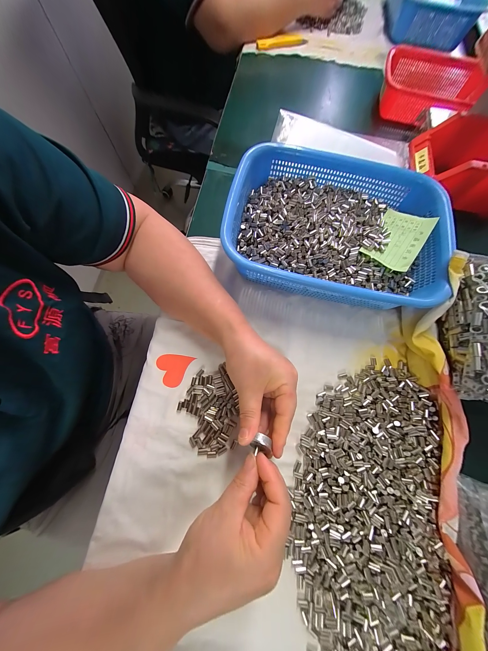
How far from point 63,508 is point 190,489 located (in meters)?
0.265

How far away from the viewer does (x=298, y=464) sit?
247mm

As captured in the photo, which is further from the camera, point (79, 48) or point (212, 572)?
point (79, 48)

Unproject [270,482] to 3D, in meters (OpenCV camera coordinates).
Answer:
(0.022, 0.131, 0.173)

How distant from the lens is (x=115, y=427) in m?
0.417

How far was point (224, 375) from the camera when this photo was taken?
0.881 ft

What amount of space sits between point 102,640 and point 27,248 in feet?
0.937

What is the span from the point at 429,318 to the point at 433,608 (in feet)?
0.957

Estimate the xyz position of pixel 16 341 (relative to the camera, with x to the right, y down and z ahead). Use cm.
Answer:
(-17.3, 1.2, 15.7)

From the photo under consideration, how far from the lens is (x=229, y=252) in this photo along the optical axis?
0.778 ft

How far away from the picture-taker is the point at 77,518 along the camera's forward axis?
32.6 centimetres

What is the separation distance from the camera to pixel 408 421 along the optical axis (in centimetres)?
25.1

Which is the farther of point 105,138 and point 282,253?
point 105,138

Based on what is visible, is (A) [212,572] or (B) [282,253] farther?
(B) [282,253]

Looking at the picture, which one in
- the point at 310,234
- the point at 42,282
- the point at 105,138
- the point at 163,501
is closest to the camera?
the point at 42,282

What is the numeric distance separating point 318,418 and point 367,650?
0.210 meters

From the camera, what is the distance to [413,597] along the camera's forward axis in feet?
0.668

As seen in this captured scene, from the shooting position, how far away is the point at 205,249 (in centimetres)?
31.5

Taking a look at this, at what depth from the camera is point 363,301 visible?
278 millimetres

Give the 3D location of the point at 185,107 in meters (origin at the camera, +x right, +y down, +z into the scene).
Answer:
(-0.177, -0.661, 0.630)

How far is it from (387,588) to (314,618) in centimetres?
7.9

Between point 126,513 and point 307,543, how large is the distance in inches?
7.79

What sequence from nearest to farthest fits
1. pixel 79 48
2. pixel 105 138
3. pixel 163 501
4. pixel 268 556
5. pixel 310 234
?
pixel 268 556 < pixel 163 501 < pixel 310 234 < pixel 79 48 < pixel 105 138
